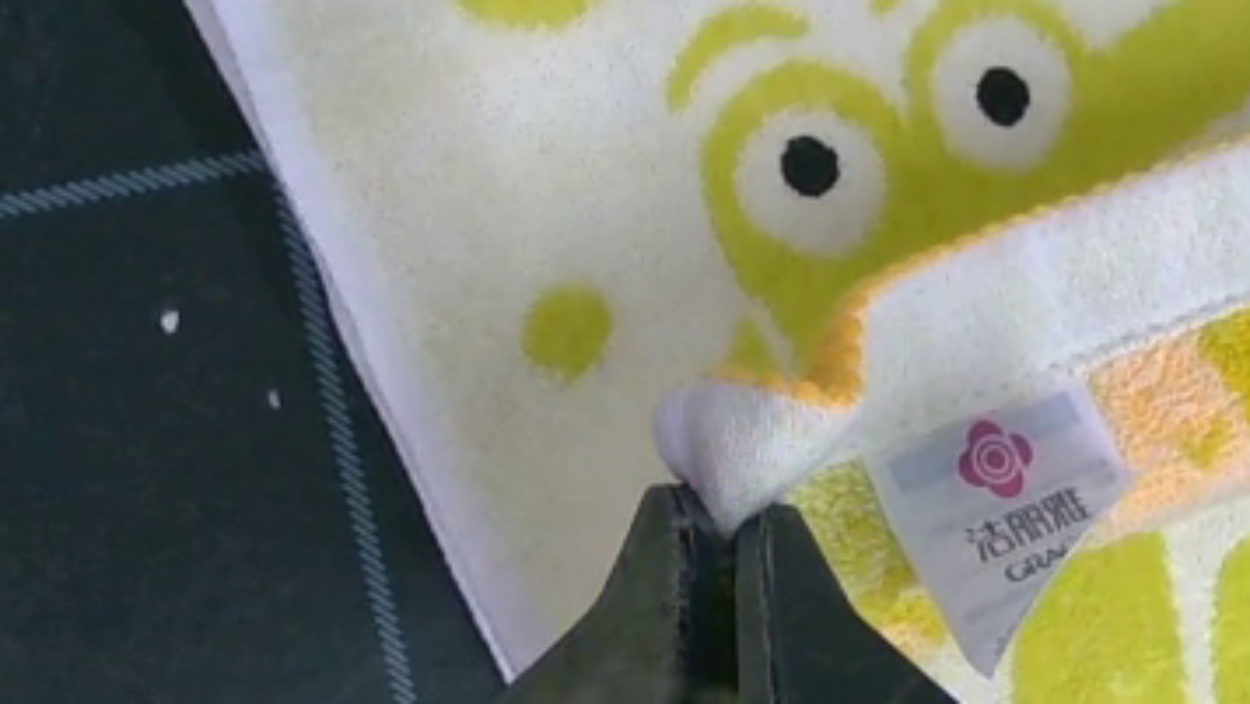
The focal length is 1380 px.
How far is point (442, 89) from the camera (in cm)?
19.2
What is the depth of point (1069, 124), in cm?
22.2
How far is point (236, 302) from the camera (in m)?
0.196
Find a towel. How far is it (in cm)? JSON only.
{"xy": [1087, 57], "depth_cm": 22.3}
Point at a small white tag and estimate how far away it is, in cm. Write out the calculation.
Pixel: (992, 495)
Edges: (921, 572), (1118, 458)
Apparent size = √((1118 - 921)² + (572 - 458)²) = 228 px
Real size ≈ 2.8 cm
Distance from the camera = focal length × real size / apparent size = 1380 × 2.8 / 228 = 16.9 cm
